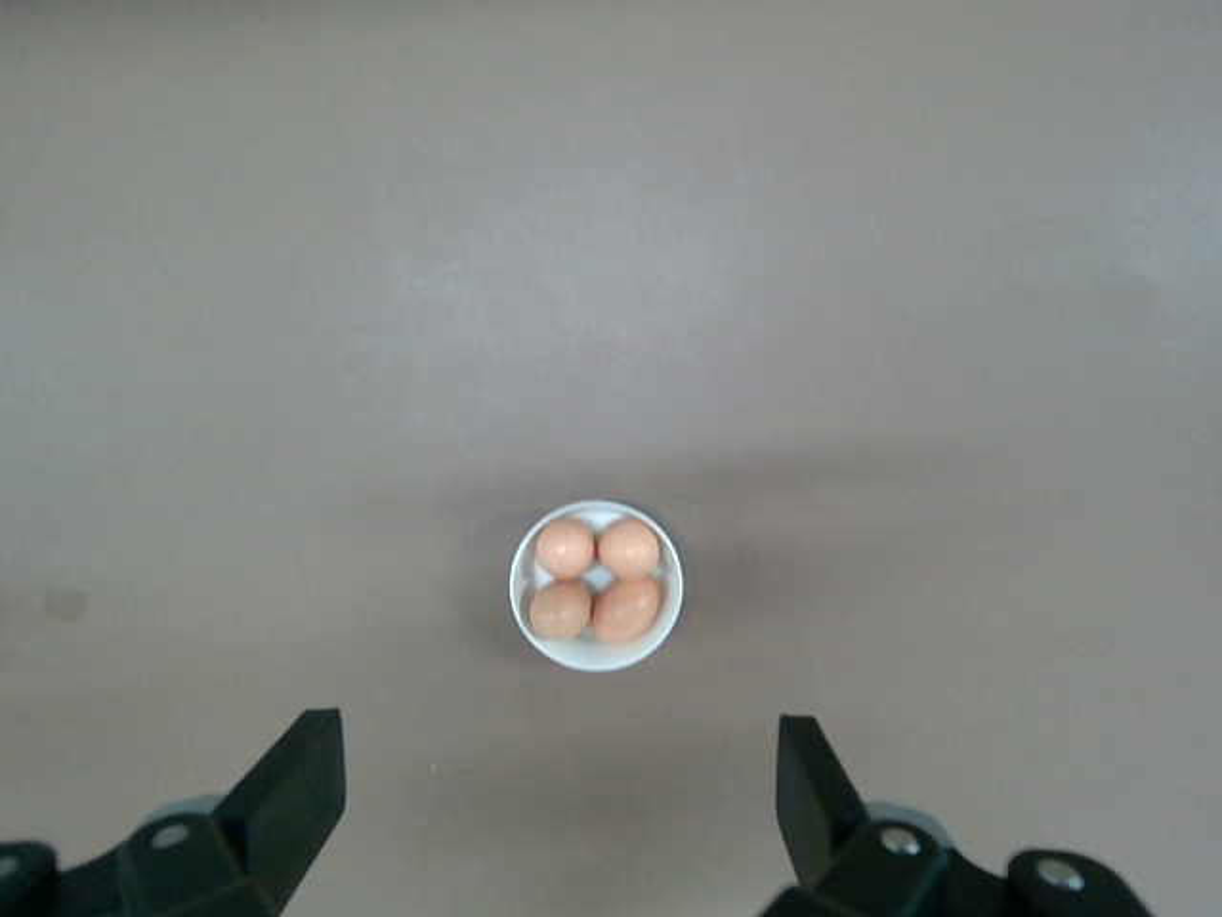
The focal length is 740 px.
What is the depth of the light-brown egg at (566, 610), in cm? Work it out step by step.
Physical size ≈ 4.2 cm
Edge pixels: (529, 610), (590, 610)
Size in the image = 590 - 529 = 61 px
Depth = focal length × physical size / size in the image = 740 × 4.2 / 61 = 51.0 cm
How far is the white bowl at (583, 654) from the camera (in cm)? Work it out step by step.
Physical size ≈ 12.1 cm
Edge pixels: (510, 586), (682, 586)
Size in the image = 682 - 510 = 172 px
Depth = focal length × physical size / size in the image = 740 × 12.1 / 172 = 52.1 cm
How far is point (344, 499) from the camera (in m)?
0.546
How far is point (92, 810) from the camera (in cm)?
57.0
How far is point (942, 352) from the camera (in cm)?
54.2
